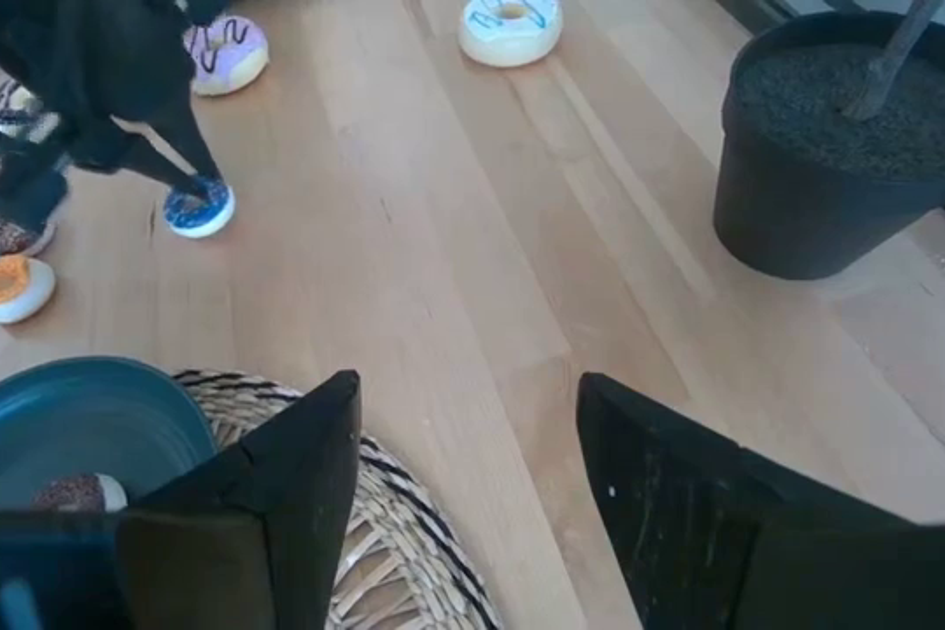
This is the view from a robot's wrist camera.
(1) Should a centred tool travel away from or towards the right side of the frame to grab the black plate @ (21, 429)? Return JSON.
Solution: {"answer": "away from"}
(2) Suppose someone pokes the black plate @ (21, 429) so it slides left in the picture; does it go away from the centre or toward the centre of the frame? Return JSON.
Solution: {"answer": "away from the centre"}
